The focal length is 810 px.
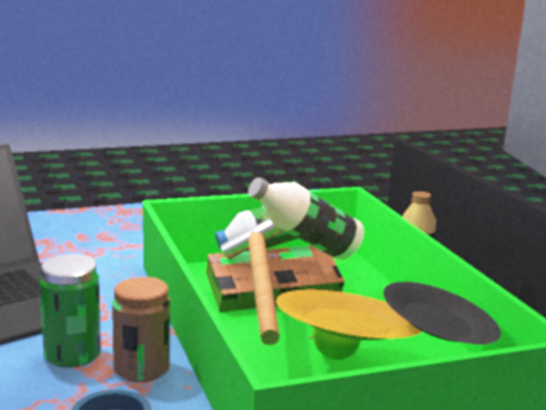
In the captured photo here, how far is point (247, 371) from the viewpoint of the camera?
0.847 metres

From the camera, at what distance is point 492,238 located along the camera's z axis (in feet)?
5.175

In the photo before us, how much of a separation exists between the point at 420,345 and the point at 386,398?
0.986ft

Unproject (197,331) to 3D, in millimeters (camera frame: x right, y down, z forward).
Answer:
(-96, 163, 1033)

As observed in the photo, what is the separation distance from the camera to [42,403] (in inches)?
38.71

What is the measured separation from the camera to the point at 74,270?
3.391 feet

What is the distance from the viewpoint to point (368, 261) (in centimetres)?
144.4

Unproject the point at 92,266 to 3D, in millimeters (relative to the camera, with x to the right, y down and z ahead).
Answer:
(-235, 80, 1049)

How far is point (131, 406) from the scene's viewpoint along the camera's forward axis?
0.970 metres

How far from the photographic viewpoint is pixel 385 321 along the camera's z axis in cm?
106.5

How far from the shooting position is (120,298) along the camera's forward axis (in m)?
1.006

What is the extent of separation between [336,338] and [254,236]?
231 millimetres

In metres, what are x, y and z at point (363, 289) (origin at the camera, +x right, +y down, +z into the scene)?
(0.150, 0.141, 1.336)

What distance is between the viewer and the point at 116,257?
4.659ft
